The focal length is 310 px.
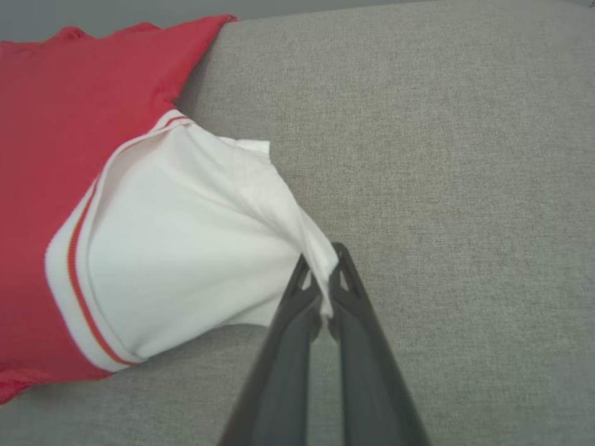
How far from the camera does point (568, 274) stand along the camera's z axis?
0.527ft

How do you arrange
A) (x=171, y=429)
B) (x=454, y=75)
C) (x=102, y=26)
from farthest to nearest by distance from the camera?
(x=102, y=26) → (x=454, y=75) → (x=171, y=429)

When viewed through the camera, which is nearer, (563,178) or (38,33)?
(563,178)

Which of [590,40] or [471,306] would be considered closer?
[471,306]

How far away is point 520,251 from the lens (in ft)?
0.55

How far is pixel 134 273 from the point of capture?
130mm

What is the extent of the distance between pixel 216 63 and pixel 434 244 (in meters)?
0.22

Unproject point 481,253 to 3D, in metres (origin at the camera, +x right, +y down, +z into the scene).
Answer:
(0.107, 0.018, 0.169)

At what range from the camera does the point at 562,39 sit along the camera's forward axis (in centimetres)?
23.0

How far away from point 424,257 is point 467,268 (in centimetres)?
2.4

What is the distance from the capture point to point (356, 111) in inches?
8.48

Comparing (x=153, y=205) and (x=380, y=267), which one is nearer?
(x=153, y=205)

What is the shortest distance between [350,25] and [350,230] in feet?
0.64

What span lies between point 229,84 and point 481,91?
192 mm

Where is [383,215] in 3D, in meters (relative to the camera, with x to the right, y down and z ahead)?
(0.053, -0.004, 0.184)

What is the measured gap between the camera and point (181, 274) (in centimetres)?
13.0

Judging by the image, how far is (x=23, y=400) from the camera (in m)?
0.17

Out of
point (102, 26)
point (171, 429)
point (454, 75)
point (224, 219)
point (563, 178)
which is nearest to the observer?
point (224, 219)

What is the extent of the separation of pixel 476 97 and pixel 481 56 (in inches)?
1.78

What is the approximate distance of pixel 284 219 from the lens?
120mm

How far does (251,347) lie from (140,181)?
0.10 m

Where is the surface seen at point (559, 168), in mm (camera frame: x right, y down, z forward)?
(170, -35, 184)

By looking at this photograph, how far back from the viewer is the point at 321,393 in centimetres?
15.2
